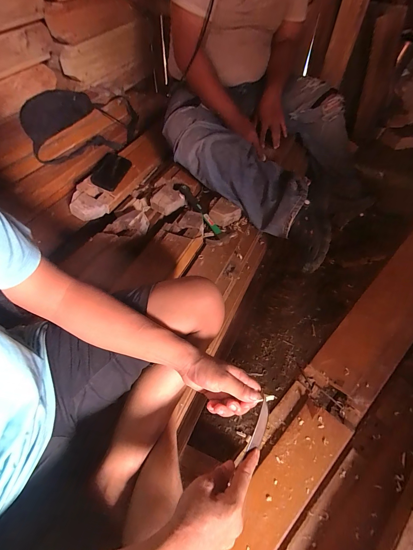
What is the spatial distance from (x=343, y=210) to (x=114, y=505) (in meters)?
1.384

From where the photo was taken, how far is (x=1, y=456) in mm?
293

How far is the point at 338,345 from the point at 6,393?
580mm

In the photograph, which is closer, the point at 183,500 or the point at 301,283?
the point at 183,500

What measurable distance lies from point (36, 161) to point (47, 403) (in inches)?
35.19

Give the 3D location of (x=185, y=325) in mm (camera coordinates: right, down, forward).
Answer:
(-35, 85, 424)

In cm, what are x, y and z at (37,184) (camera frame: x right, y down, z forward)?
(-59.4, -31.6, 91.9)

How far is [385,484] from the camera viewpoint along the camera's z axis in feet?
1.493

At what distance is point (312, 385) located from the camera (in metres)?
0.527

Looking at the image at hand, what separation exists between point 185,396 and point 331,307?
729 mm

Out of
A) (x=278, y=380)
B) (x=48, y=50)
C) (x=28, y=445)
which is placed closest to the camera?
(x=28, y=445)

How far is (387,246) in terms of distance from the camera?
121.4 cm

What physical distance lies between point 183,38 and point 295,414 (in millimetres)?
1158

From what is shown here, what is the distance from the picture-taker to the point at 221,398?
396mm

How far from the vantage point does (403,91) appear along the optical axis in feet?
6.543

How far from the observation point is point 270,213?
2.589ft

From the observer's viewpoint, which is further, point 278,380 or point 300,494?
point 278,380

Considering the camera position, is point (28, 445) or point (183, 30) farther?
point (183, 30)

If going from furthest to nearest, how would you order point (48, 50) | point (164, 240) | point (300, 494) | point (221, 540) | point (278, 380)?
point (48, 50) > point (278, 380) > point (164, 240) > point (300, 494) > point (221, 540)

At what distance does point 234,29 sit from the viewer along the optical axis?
0.903 meters

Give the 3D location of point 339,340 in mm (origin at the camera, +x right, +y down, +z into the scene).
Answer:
(289, 144, 552)

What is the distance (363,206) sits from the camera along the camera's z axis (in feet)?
4.072

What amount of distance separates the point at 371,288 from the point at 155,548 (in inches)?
24.24
